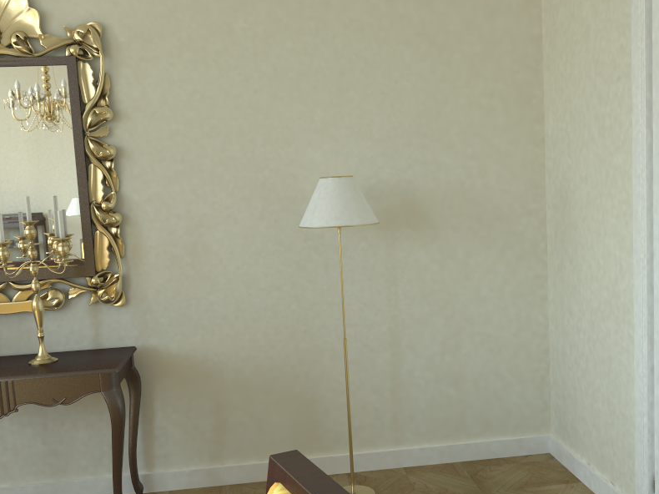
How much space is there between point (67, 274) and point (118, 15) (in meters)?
1.27

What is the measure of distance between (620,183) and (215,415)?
88.8 inches

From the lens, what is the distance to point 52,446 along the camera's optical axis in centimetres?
374

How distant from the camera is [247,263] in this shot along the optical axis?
377 centimetres

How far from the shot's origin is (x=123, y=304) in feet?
12.1

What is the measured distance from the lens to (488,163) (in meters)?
3.84

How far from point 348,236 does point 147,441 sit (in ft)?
4.80

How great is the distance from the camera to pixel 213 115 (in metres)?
3.70

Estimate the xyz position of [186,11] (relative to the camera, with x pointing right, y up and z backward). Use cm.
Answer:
(-69, 114, -365)

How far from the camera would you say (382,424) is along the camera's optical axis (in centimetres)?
389

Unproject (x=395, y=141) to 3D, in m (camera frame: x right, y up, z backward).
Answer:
(0.34, 0.54, -3.79)

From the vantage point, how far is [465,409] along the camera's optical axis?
155 inches

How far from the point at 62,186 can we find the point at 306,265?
4.05 feet

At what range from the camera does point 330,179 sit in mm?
3388

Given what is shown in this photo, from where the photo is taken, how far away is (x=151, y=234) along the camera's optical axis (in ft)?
12.2

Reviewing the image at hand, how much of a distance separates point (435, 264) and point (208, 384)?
4.36ft

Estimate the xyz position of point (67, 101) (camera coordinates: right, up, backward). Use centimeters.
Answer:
(-124, 69, -358)

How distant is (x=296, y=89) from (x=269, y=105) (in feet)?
0.52

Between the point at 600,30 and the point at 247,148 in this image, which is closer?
the point at 600,30

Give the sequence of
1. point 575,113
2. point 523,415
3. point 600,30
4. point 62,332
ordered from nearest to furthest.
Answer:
point 600,30 → point 575,113 → point 62,332 → point 523,415

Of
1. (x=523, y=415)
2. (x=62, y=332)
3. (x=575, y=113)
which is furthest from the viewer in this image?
(x=523, y=415)

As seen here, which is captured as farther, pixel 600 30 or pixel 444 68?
pixel 444 68
